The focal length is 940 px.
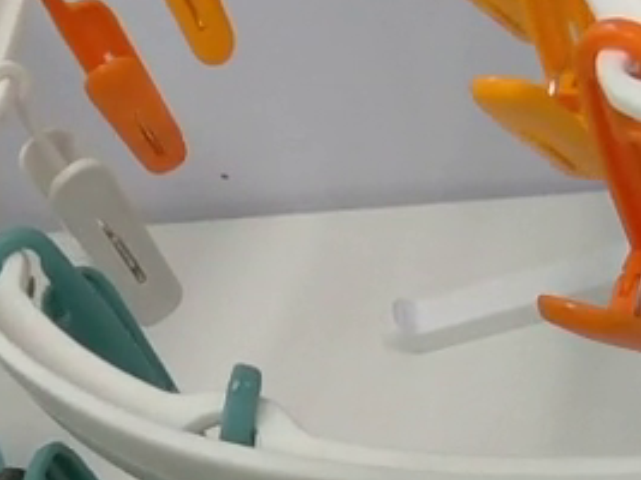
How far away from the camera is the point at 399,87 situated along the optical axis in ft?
2.241

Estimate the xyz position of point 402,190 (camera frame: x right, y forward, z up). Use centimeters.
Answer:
(6.1, 75.3, 3.6)

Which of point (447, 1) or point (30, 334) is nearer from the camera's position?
point (30, 334)

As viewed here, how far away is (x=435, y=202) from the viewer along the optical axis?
749mm

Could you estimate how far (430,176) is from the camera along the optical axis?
0.733 meters

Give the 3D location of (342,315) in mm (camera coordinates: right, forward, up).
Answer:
(15, 686, -55)

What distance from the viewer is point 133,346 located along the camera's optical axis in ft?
0.492

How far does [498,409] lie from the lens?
575 millimetres

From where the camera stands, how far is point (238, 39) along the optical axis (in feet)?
2.267

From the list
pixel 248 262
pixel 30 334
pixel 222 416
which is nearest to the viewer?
pixel 222 416

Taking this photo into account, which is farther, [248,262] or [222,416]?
[248,262]

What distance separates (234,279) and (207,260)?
4.4cm

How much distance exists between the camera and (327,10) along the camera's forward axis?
65.3 centimetres

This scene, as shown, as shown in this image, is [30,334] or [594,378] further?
[594,378]

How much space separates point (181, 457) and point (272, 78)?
62.0cm

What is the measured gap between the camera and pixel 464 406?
585 millimetres

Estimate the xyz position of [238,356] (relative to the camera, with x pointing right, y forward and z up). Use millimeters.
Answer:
(-61, 695, -87)

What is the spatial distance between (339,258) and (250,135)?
0.121 metres

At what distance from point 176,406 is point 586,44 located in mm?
78

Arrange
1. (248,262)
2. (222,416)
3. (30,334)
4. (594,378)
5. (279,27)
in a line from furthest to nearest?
(248,262) → (279,27) → (594,378) → (30,334) → (222,416)

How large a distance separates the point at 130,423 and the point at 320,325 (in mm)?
576

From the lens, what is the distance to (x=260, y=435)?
105 millimetres
